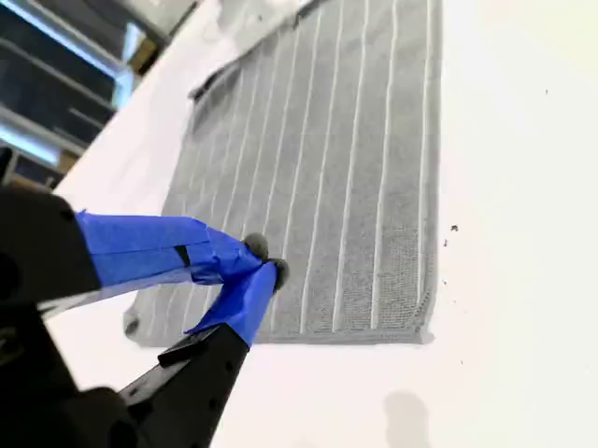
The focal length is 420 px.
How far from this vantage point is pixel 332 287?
0.219 metres

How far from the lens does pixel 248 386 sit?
0.235 m

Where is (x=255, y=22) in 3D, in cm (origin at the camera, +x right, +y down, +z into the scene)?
(-4.3, -18.3, 38.7)

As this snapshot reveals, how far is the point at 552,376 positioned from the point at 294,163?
0.183m

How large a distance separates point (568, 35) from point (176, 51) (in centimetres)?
44.3

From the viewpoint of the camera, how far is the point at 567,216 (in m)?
0.153

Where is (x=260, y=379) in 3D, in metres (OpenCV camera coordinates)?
(-0.023, 0.085, 0.231)

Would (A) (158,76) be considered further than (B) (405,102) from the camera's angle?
Yes

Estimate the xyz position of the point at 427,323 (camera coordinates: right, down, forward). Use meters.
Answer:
(0.052, 0.042, 0.178)

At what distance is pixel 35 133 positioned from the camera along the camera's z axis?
215.3cm

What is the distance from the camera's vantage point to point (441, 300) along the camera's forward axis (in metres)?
0.176

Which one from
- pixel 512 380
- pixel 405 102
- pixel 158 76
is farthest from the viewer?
pixel 158 76

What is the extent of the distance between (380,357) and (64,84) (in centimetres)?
264.1

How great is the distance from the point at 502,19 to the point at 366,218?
0.112 m

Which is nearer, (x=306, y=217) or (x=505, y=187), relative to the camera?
(x=505, y=187)

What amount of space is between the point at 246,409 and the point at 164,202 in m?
0.225

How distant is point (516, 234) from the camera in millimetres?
163

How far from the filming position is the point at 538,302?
0.497 ft

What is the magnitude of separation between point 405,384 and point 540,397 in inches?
2.01

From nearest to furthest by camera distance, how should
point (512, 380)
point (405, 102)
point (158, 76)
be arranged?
point (512, 380) → point (405, 102) → point (158, 76)

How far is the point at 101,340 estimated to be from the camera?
0.368 metres

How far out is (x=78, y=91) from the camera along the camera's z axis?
7.745 ft
